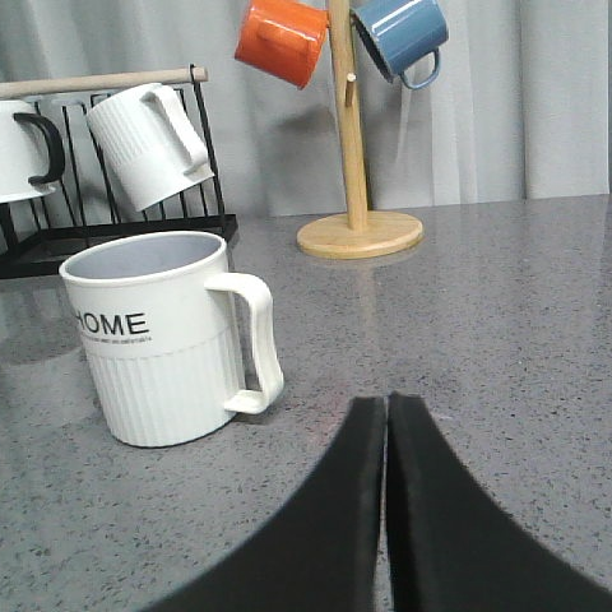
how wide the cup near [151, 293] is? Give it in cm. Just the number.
9.7

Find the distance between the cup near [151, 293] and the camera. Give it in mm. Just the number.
298

